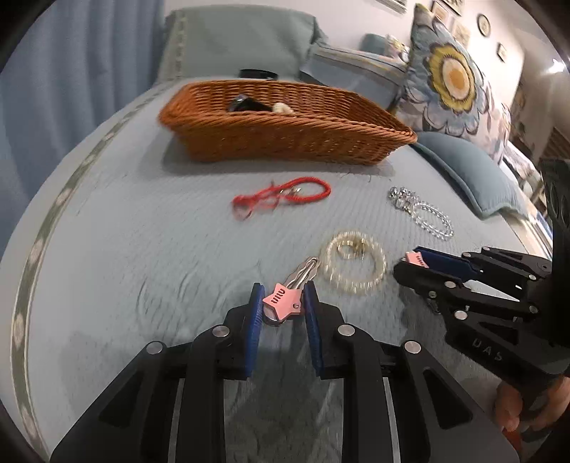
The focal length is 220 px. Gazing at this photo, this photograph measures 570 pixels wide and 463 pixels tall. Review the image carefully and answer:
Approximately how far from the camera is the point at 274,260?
14.5cm

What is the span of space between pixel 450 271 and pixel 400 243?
0.054 m

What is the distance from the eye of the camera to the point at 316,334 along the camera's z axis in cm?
7.9

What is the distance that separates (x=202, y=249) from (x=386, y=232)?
152mm

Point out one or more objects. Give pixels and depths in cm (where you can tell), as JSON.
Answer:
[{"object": "pale beaded bracelet", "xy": [354, 265]}, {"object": "blue pillow", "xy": [470, 171]}, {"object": "pink star hair clip", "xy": [281, 300], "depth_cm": 11.8}, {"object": "red cord bracelet", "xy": [280, 195]}, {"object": "clear crystal bracelet", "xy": [421, 211]}, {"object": "wicker basket", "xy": [285, 137], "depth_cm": 19.6}]

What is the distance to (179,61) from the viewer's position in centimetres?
72.8

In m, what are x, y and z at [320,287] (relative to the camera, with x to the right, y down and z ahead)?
(0.023, 0.033, 0.137)

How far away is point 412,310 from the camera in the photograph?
13.2 cm

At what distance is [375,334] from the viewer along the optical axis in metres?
0.119

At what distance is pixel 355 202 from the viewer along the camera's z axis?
0.199 meters

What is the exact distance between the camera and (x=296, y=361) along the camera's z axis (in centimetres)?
10.5

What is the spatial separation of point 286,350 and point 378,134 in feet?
0.685

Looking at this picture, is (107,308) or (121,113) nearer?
(107,308)

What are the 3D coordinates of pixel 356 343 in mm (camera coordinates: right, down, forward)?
(26, 39, 69)

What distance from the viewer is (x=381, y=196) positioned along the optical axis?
0.707 ft

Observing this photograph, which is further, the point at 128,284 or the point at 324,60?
the point at 324,60

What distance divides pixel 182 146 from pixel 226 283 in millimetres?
196

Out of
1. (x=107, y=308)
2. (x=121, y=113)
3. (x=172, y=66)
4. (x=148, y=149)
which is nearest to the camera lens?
(x=107, y=308)
